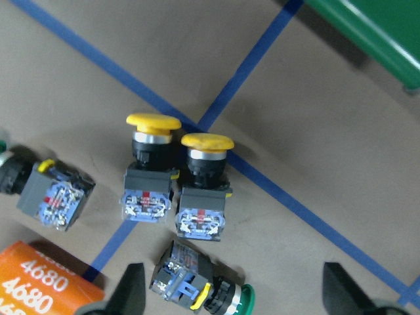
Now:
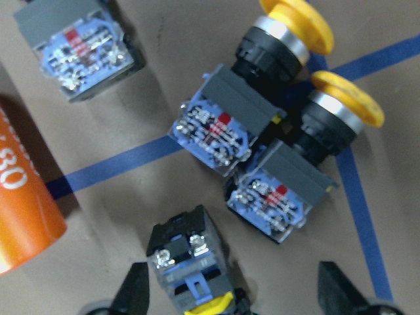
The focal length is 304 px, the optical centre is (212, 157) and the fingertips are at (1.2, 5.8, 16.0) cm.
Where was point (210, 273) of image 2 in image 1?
[189, 278]
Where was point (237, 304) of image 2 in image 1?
[219, 286]
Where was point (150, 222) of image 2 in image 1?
[150, 266]
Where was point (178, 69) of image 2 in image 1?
[114, 174]
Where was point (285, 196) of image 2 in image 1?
[205, 214]
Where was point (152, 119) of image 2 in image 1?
[117, 209]
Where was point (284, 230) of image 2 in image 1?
[217, 232]
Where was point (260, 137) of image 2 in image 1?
[171, 191]
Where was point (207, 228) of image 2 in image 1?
[176, 254]
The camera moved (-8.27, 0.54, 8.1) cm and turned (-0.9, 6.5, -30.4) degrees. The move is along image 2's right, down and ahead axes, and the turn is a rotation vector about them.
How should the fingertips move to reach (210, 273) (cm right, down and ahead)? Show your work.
Match in image 1: (189, 278)
Lens distortion: small
With the camera's turn undone = (189, 278) rotated by (0.9, -6.5, 30.4) degrees = (97, 238)
Shift in x = 97 - 210 = -113 px
Pixels from centre = 97 - 212 = -115 px
Depth = (focal length × move right - pixels from centre × move ahead) / shift = (304 × (-8.27) - (-115) × 8.1) / (-113) = (-2514.08 - (-931.5)) / (-113) = -1582.58 / (-113) = 14.0 cm
Right of the camera = (x - centre x) × depth / focal length = (210 - 212) × 14.0 / 304 = -0.1 cm
Down from the camera = (y - centre y) × depth / focal length = (273 - 157) × 14.0 / 304 = 5.3 cm
Offset = (right, down, depth) - fingertips = (-0.1, 5.3, 14.0) - (1.2, 5.8, 16.0) = (-1.3, -0.5, -2.0) cm
Between the fingers? yes
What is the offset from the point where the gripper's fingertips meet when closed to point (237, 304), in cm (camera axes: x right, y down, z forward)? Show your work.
Match in image 1: (219, 286)
Lens distortion: small
With the camera's turn undone = (219, 286) rotated by (0.9, -6.5, 30.4) degrees = (120, 259)
Shift in x = 120 - 237 = -117 px
Pixels from centre = 120 - 212 = -92 px
Depth = (focal length × move right - pixels from centre × move ahead) / shift = (304 × (-8.27) - (-92) × 8.1) / (-117) = (-2514.08 - (-745.2)) / (-117) = -1768.88 / (-117) = 15.1 cm
Right of the camera = (x - centre x) × depth / focal length = (237 - 212) × 15.1 / 304 = 1.2 cm
Down from the camera = (y - centre y) × depth / focal length = (304 - 157) × 15.1 / 304 = 7.3 cm
Offset = (right, down, depth) - fingertips = (1.2, 7.3, 15.1) - (1.2, 5.8, 16.0) = (0.0, 1.5, -0.9) cm
Between the fingers? maybe
